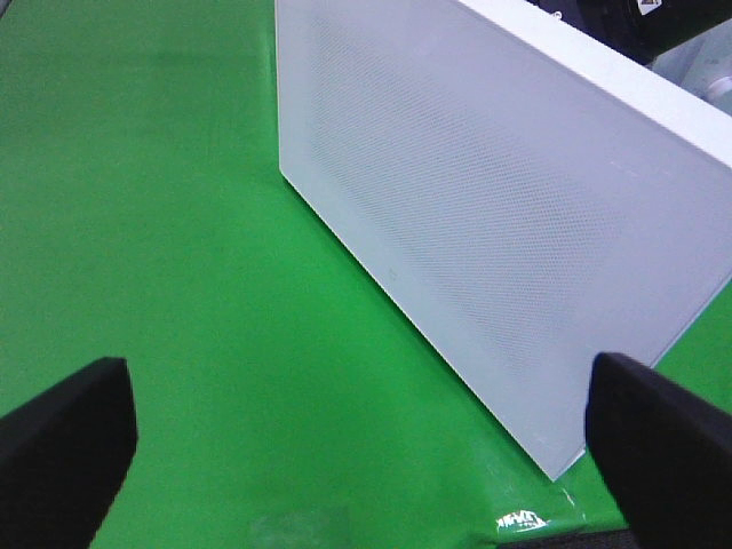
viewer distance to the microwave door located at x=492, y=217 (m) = 0.31
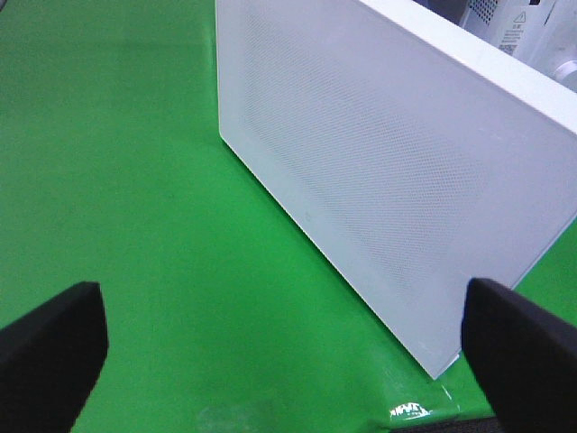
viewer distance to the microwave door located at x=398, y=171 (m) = 0.30
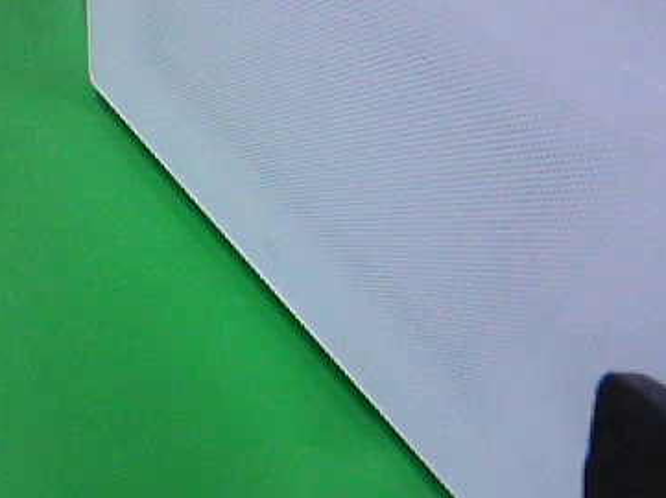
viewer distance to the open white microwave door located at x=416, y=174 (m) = 0.32
